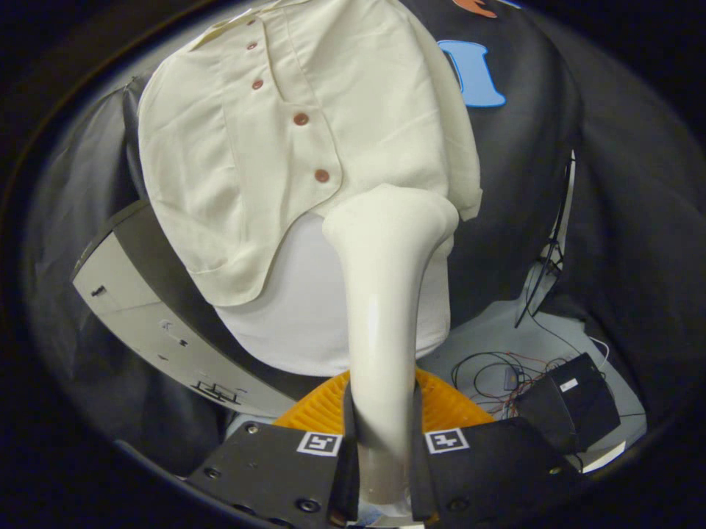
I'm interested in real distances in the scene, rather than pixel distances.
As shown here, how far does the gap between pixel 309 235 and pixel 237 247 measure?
93mm

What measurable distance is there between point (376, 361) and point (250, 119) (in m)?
0.270

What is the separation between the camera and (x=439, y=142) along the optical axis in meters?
0.216

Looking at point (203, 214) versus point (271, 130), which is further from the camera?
point (203, 214)

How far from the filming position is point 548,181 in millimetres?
556

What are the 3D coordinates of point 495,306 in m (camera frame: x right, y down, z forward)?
(0.824, 0.281, 1.210)

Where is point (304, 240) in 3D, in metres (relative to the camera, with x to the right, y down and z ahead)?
(-0.056, -0.032, 0.275)

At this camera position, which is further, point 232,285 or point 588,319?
point 588,319

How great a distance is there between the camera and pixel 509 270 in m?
0.850

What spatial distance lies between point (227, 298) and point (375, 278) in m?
0.282

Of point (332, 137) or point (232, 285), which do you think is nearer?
point (332, 137)

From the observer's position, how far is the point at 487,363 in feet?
3.321

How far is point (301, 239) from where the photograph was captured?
0.898 ft

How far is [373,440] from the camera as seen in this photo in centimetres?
8.7

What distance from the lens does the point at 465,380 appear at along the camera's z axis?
0.997 m

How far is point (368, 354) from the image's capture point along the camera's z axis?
0.108 metres

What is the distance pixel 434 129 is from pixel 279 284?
0.910ft

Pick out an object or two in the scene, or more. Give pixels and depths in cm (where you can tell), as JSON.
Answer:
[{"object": "white undershirt", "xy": [307, 316]}, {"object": "white garment steamer", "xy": [384, 294], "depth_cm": 11.6}, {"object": "cream button-up shirt", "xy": [293, 125], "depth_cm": 20.1}, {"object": "grey-white cabinet", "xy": [153, 316]}, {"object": "thin tripod", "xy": [551, 247], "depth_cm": 77.5}]
